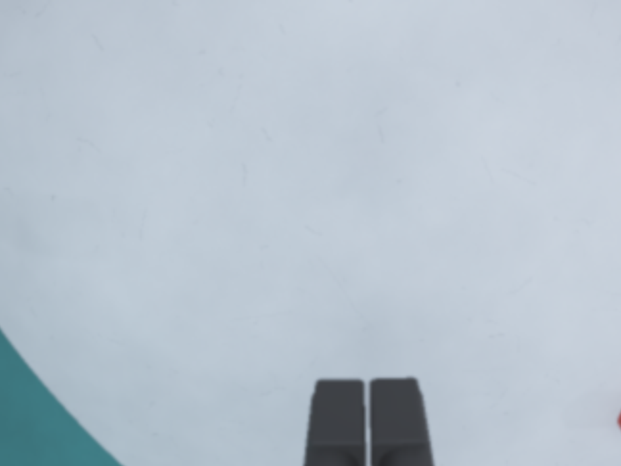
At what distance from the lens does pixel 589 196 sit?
0.111 m

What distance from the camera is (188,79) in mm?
114

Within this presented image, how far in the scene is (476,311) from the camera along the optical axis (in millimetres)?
133

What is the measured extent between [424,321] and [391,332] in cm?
1.2

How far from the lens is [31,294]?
15.6cm

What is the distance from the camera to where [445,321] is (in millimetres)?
136

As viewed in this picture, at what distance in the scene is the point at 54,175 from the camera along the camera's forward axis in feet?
0.432

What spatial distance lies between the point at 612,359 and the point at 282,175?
14.8 centimetres

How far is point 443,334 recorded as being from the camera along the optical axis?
0.453ft

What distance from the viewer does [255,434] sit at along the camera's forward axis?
0.171m

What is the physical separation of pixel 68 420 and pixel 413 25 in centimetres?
37.6

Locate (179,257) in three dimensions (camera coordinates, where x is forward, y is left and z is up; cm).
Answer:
(13.8, 4.5, -0.8)

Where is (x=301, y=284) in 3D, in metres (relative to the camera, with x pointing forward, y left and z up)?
(0.137, 0.003, -0.017)

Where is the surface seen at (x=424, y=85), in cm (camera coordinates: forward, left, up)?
(10.7, -3.0, 4.1)

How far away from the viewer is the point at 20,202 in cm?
13.8
